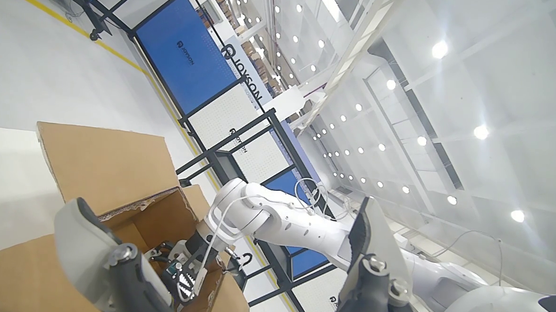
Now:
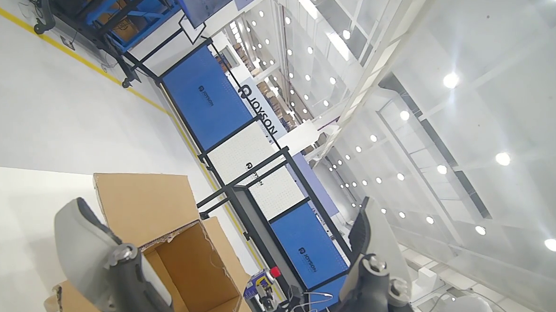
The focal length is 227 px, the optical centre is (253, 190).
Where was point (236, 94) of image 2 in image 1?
[219, 53]
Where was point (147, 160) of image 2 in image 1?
[121, 123]
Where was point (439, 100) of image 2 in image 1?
[425, 70]
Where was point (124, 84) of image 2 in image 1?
[92, 36]
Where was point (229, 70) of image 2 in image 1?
[211, 26]
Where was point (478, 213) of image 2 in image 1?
[451, 184]
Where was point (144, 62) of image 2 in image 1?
[114, 12]
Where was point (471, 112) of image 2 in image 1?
[456, 85]
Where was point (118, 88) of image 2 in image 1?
[85, 41]
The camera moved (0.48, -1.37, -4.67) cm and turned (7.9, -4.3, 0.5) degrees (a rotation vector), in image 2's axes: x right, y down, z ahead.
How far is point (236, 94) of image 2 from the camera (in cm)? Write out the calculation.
Same point in image 1: (219, 53)
Lens distortion: small
Corrected for the turn = (219, 53) rotated by (-7.9, 4.3, -0.5) degrees = (237, 94)
Disparity in x = 237 - 236 = 1 px, too small to triangulate
Estimated depth ≈ 331.1 cm
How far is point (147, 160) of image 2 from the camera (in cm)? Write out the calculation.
Same point in image 1: (121, 123)
Lens distortion: small
Corrected for the turn = (121, 123) rotated by (-7.9, 4.3, -0.5) degrees = (146, 159)
Disparity in x = 146 - 147 = -1 px, too small to triangulate
Estimated depth ≈ 205.7 cm
